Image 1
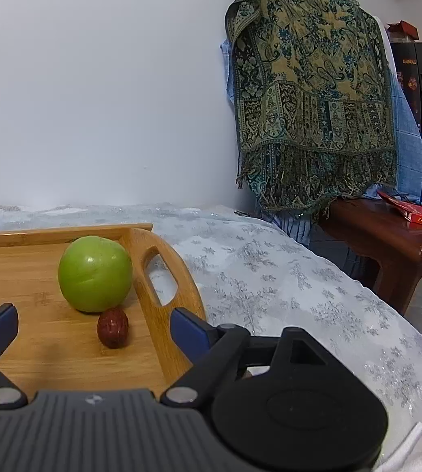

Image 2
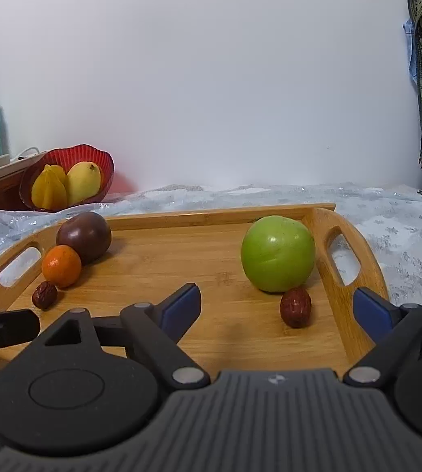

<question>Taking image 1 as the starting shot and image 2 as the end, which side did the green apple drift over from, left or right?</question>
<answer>left</answer>
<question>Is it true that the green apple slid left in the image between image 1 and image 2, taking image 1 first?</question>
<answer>no</answer>
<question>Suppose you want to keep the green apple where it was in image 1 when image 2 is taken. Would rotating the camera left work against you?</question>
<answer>yes</answer>
